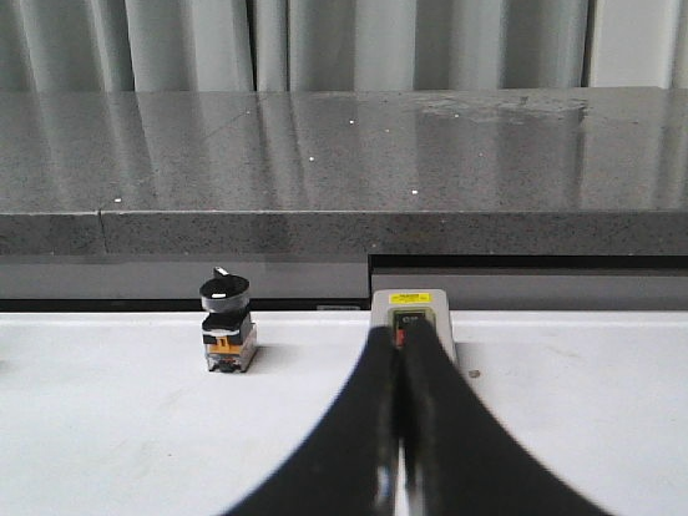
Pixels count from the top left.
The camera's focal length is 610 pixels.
What is the true length of the black-knobbed switch at x=227, y=319, not its size in pixels (centimetres)?
Answer: 7.6 cm
Could you tell me the width of the black-knobbed switch at x=227, y=319 (centimetres)?
Answer: 3.5 cm
Where along the depth axis is the black-knobbed switch at x=227, y=319, counting from the camera (centimetres)?
Answer: 44.4 cm
